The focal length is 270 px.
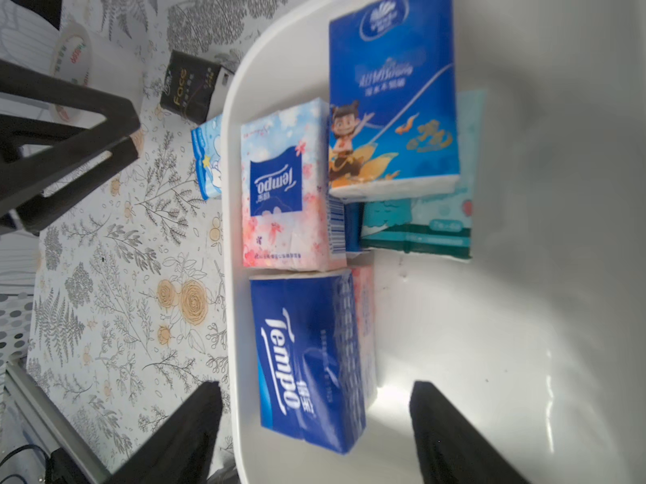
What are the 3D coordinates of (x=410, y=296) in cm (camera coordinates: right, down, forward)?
(5.1, 3.0, 16.2)

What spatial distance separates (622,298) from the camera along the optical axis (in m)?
0.125

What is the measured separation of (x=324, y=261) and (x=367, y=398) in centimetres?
8.0

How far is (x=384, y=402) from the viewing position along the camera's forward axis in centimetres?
17.0

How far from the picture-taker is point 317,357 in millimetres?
121

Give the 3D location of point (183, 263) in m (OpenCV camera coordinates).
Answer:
(-0.134, 0.019, 0.256)

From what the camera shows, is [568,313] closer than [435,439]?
No

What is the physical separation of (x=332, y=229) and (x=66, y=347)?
44.7cm

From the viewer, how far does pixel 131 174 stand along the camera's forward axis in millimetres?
294

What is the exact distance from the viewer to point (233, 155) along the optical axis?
0.475ft

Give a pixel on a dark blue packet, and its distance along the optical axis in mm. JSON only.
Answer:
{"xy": [305, 361], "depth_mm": 122}

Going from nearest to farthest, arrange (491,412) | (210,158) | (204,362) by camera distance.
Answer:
(491,412) → (210,158) → (204,362)

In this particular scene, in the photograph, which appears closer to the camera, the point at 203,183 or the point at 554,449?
the point at 554,449

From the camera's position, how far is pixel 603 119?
12.8cm

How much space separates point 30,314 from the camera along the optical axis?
467mm

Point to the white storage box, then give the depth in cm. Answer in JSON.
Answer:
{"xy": [540, 293], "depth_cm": 13.5}

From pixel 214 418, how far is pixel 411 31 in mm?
149

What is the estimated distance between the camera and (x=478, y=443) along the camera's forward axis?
6.7cm

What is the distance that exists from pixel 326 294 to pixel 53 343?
19.01 inches
